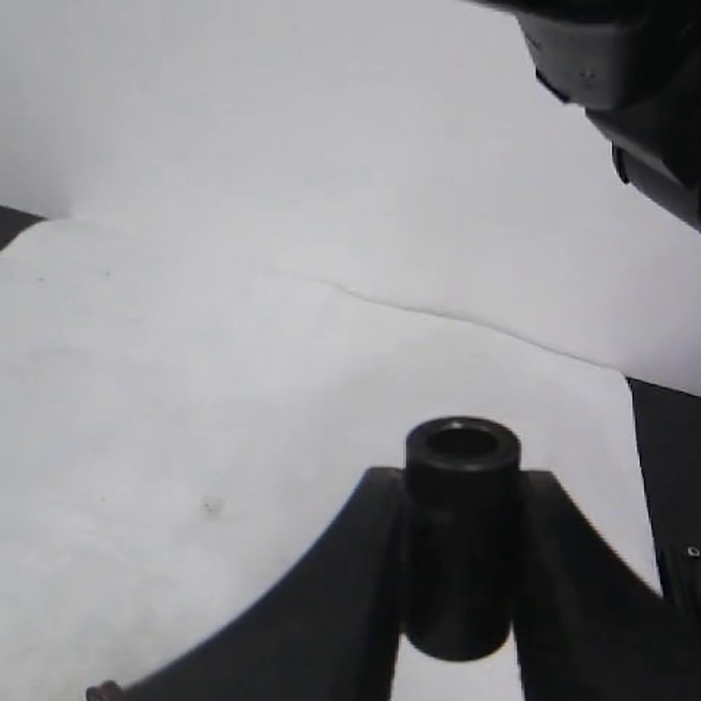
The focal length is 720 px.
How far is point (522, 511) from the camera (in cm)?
10.2
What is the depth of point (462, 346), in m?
0.700
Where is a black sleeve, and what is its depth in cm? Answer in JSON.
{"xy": [462, 548], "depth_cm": 10.2}
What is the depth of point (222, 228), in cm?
70.9
